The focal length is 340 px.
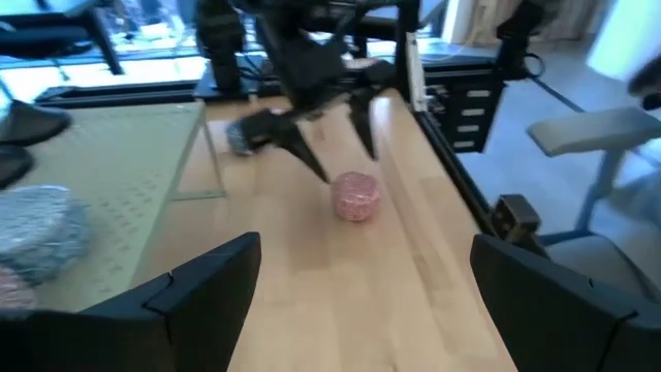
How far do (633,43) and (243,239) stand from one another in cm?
368.5

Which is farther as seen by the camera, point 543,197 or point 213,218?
point 543,197

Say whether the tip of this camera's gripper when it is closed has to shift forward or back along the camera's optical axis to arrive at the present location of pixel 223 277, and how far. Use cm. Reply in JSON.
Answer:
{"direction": "back", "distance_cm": 3.0}

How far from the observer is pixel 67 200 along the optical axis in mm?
208

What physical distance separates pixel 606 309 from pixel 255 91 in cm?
70.4

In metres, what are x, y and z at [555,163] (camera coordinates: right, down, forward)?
(1.295, -0.148, 1.939)

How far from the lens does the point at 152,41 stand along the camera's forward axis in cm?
309.6

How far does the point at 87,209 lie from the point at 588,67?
3948 mm

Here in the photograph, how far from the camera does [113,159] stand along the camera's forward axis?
1.007ft

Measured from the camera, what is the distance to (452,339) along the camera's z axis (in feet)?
1.034

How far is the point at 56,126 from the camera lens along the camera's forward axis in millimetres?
337

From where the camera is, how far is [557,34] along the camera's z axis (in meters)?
3.564

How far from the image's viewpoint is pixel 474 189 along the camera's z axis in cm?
47.3

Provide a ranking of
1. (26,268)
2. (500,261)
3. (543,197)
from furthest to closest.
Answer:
(543,197)
(26,268)
(500,261)

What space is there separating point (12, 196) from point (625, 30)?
381.2 cm

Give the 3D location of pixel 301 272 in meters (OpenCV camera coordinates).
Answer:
(-0.036, 0.093, 0.374)

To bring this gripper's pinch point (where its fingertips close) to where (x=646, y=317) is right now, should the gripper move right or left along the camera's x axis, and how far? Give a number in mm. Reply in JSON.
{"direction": "right", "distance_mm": 44}

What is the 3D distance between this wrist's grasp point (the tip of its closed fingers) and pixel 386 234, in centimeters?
31.3

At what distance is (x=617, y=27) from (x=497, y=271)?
3818 mm

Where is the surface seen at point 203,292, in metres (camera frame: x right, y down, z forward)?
(-0.028, 0.022, 0.071)

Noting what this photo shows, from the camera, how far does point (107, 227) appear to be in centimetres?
24.3

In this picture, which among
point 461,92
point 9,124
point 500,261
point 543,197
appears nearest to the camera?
point 500,261

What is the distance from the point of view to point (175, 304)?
61 mm

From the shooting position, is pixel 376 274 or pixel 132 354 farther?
pixel 376 274

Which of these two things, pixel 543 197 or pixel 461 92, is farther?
pixel 543 197

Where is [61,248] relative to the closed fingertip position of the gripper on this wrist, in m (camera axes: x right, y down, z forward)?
(-0.174, 0.017, 0.090)

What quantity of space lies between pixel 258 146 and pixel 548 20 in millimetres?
656
